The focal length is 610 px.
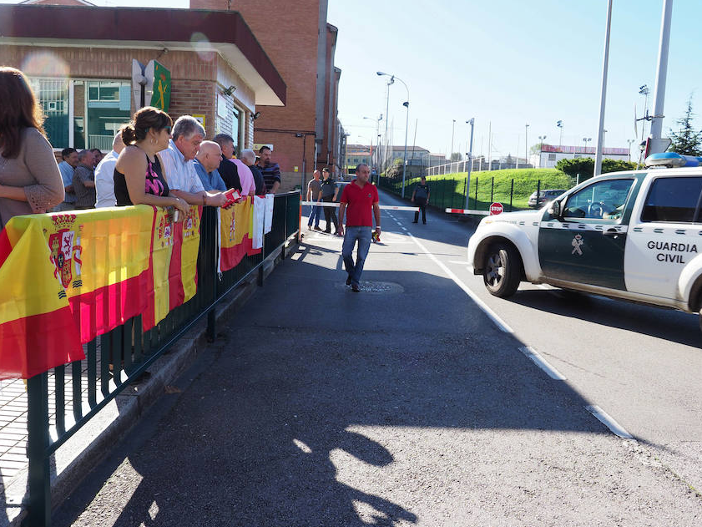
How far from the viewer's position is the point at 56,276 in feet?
9.28

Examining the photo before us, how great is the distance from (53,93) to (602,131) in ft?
55.6

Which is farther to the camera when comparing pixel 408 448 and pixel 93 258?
pixel 408 448

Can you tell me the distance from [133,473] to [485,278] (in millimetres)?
7249

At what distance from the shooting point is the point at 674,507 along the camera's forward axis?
3.25 metres

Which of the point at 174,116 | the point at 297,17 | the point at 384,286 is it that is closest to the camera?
the point at 384,286

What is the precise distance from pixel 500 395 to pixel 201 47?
949cm

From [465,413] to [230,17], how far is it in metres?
9.24

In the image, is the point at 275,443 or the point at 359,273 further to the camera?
the point at 359,273

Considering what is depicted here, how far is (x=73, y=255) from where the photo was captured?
121 inches

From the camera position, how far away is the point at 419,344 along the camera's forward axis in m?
6.52

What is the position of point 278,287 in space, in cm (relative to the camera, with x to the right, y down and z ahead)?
(-115, 38, 974)

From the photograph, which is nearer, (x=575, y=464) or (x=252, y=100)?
(x=575, y=464)

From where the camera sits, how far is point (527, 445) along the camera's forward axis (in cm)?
399

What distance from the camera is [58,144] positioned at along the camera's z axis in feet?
40.8

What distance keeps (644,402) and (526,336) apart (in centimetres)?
211

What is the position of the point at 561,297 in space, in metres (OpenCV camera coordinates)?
(3.30, 0.54, 9.64)

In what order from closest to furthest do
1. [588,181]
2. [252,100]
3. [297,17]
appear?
[588,181]
[252,100]
[297,17]

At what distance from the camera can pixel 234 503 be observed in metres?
3.15

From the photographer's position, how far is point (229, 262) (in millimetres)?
6849

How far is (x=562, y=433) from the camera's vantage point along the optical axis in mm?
4212

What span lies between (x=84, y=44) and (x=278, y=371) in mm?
9495

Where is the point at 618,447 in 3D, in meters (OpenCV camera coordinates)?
(1.75, 1.20, 4.01)
